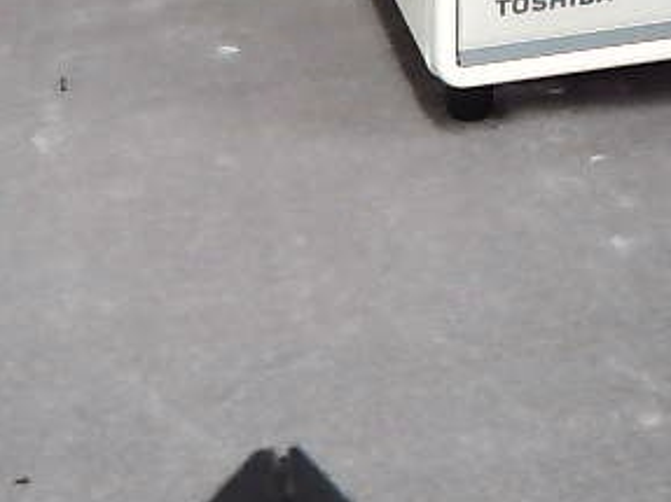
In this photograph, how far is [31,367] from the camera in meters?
0.31

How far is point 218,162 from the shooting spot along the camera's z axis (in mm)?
407

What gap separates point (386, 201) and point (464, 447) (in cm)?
12.3

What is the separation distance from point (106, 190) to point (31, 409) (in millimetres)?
119

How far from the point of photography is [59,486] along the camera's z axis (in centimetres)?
27.4

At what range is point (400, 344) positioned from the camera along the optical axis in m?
0.31

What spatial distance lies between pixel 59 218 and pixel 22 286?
0.04 meters

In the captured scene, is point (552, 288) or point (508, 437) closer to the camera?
point (508, 437)

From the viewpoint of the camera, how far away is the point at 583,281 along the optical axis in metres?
0.33

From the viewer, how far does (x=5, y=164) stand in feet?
1.36

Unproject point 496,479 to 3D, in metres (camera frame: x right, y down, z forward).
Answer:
(0.040, 0.058, 0.268)

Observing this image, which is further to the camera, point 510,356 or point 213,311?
point 213,311

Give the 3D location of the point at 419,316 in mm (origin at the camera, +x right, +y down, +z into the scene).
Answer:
(25, 20, 323)

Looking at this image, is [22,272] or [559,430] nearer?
[559,430]

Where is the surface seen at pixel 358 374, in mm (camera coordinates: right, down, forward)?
(7, 36, 303)

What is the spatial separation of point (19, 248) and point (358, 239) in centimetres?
11.8

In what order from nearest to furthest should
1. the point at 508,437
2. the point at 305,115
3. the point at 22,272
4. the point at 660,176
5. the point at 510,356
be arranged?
the point at 508,437
the point at 510,356
the point at 22,272
the point at 660,176
the point at 305,115

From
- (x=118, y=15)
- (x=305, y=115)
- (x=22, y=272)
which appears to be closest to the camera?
(x=22, y=272)

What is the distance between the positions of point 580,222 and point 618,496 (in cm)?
12.0

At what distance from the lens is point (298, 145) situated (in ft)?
1.36

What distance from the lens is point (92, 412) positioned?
29.6cm

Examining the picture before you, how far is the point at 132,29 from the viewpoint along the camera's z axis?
0.52 meters

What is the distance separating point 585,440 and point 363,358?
0.07 meters
